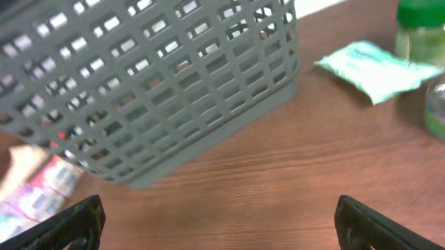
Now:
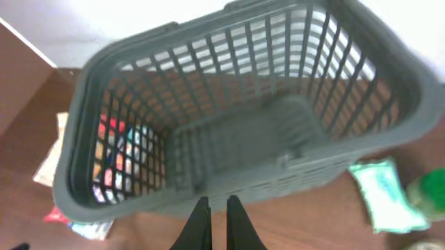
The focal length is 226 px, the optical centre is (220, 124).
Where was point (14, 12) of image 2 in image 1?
out of view
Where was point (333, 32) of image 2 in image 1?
out of view
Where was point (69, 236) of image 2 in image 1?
out of view
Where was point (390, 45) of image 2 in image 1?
out of view
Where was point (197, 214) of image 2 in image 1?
on the gripper
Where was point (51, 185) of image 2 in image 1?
out of view
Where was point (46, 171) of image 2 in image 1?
out of view
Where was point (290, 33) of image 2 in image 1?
out of view
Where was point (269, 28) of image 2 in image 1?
out of view
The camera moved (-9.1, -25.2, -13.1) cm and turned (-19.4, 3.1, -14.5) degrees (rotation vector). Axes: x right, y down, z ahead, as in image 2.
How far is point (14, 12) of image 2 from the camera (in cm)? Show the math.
Match in image 1: out of view, so can't triangulate
Estimated depth ≈ 69.6 cm
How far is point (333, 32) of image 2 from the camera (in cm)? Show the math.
Match in image 1: out of view, so can't triangulate
Estimated depth ≈ 35.6 cm
